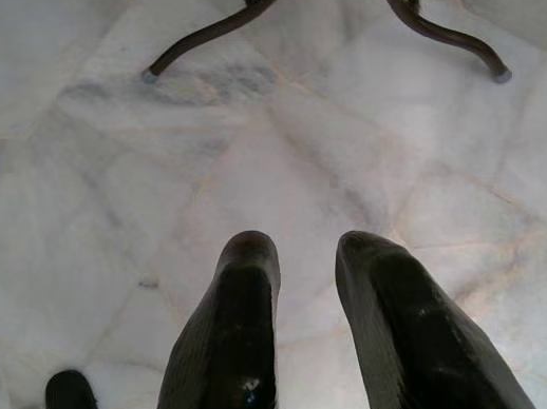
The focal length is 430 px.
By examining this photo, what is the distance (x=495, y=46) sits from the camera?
0.857 meters

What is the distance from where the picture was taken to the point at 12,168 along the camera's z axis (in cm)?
75.4

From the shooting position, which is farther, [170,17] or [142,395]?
[170,17]

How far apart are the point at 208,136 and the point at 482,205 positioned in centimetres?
49.5

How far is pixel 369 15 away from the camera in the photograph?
85.3cm

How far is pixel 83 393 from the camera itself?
2.093 ft

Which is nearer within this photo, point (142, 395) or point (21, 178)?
point (142, 395)

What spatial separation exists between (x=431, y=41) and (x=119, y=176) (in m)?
0.653

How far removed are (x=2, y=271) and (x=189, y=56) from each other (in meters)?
0.513

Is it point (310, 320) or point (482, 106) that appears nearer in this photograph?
point (310, 320)

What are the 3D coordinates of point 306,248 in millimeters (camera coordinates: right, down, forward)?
(56, 74, 716)

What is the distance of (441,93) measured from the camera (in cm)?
80.7

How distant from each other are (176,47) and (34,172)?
0.340 m

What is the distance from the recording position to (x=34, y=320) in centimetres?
67.7

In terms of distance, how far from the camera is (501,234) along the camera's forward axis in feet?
2.378

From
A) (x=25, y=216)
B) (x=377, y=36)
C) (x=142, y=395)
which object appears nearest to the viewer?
(x=142, y=395)

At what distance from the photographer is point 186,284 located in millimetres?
695

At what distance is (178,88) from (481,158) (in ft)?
1.856

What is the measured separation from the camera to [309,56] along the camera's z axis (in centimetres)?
81.6

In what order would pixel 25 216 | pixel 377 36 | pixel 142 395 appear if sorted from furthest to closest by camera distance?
pixel 377 36
pixel 25 216
pixel 142 395

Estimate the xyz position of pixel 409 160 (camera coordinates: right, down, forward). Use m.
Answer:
(0.241, -0.078, 0.761)

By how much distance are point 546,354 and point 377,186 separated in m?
0.380

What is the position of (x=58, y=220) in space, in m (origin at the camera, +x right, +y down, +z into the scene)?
(-0.373, 0.028, 0.721)
